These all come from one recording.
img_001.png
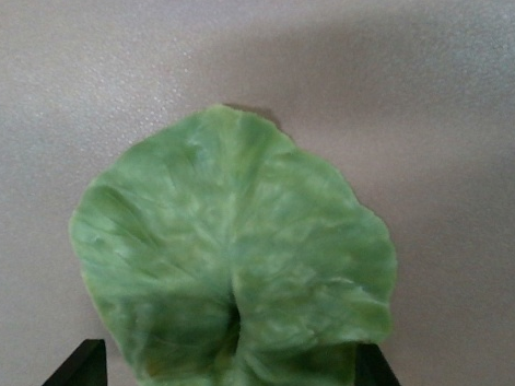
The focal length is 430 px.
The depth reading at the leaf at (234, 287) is 14 cm.
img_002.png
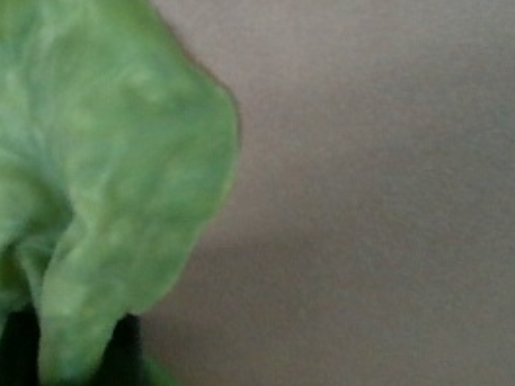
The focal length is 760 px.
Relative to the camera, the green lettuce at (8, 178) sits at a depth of 13 cm.
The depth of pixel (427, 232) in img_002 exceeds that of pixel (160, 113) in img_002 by 3 cm.
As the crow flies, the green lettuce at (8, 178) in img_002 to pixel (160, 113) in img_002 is 3 cm.
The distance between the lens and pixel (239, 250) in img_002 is 15 cm.
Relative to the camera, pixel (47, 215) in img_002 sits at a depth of 13 cm.
